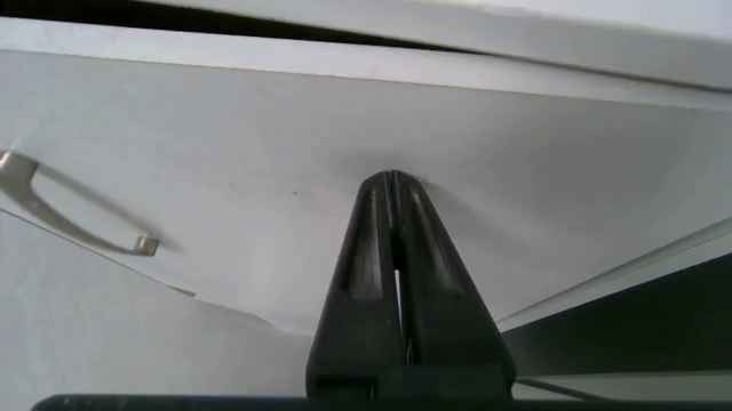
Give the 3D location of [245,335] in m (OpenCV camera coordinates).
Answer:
(-0.290, 0.324, 0.920)

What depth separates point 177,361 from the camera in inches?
35.42

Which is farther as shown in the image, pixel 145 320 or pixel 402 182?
pixel 145 320

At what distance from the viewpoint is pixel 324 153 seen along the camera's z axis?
0.133 m

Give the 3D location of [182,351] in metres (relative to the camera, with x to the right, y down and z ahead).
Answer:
(-0.440, 0.360, 0.908)

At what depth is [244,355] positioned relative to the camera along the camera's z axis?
2.960 ft

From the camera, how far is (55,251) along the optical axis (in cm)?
101.3

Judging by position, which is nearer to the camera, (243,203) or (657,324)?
(243,203)

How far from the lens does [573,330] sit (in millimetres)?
521

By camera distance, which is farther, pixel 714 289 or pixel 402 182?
pixel 714 289

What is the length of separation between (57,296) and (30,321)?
0.079 m

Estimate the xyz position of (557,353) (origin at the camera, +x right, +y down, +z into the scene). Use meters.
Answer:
(0.294, 0.226, 0.560)

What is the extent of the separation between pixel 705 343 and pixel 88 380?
114.7cm

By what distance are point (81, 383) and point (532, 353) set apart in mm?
1008

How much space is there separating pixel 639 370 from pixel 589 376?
0.351 feet

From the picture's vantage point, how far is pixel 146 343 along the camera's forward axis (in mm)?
918

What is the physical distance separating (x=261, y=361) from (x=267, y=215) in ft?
2.670

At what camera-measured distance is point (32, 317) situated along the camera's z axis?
947 millimetres

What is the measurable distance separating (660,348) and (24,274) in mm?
1350

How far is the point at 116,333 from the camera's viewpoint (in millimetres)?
928

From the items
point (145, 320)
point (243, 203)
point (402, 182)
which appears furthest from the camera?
point (145, 320)

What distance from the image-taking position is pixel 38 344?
0.922 m

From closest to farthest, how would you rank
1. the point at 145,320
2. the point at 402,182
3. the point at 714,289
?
the point at 402,182 → the point at 714,289 → the point at 145,320
